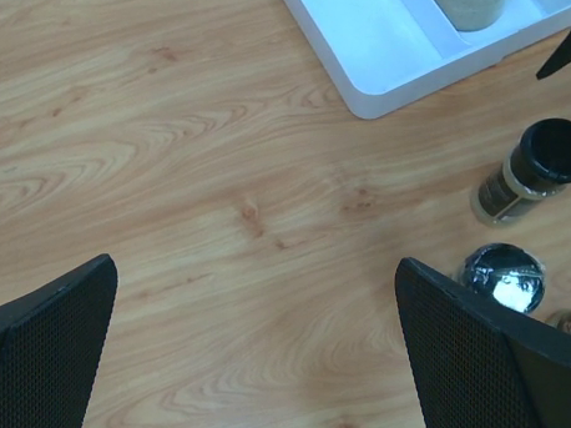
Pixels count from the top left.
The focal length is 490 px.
700 mm — is pixel (176,263) closer than that to the camera?
yes
Given pixel (6,56) and pixel (69,258), return the one closer to the camera.
pixel (69,258)
What's the camera depth reading for pixel (541,210), in mm?
381
